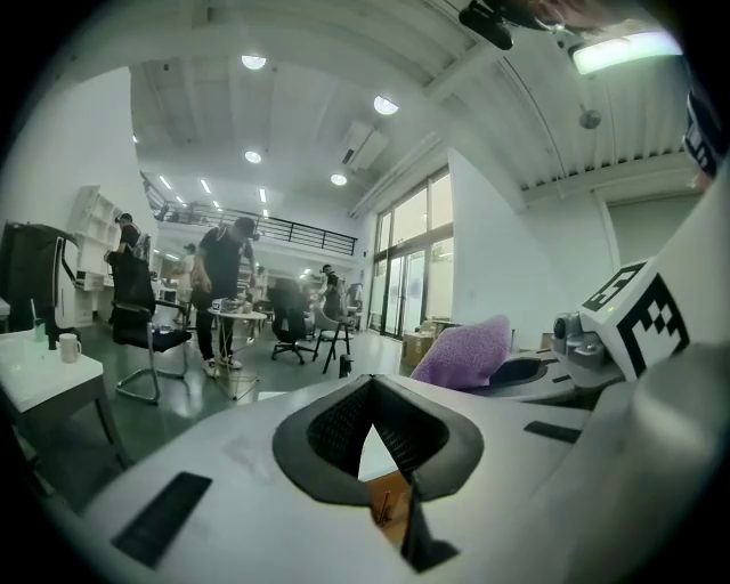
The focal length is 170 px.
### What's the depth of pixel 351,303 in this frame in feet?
17.5

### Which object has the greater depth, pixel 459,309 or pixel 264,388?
pixel 459,309

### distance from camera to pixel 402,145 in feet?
11.0

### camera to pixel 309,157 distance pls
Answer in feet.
12.7

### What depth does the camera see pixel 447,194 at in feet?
10.9

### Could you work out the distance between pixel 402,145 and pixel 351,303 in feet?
14.9

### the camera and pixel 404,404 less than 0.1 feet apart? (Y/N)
N.

